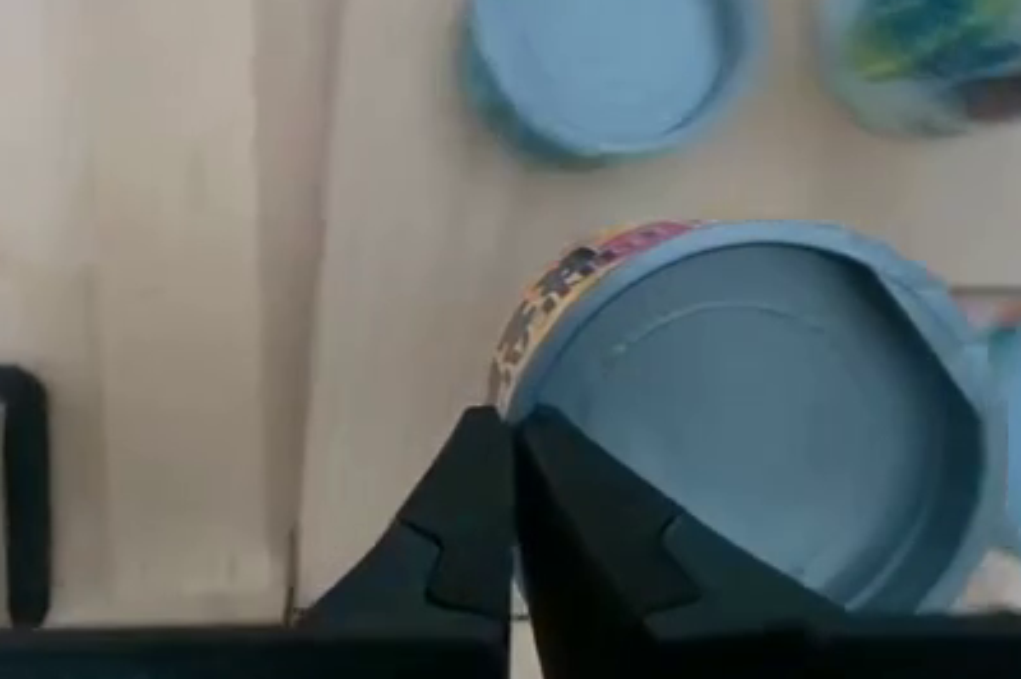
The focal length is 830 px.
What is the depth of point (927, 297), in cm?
10.8
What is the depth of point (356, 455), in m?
0.215
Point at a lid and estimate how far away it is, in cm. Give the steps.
Location: (608, 3)
Endpoints: (473, 11), (751, 11)
Size in pixels = 751 − 473 = 278 px
Actual size ≈ 6.5 cm
Distance from the camera = focal length × actual size / size in pixels = 830 × 6.5 / 278 = 19.4 cm
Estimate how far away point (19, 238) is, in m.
0.246
